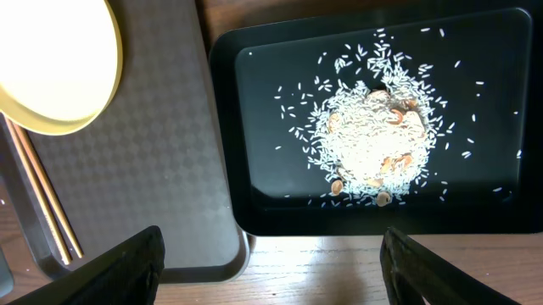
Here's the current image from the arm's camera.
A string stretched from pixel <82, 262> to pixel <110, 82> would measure 0.250 m.
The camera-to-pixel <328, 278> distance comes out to 0.307 m.
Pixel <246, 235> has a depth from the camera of 0.302 m.
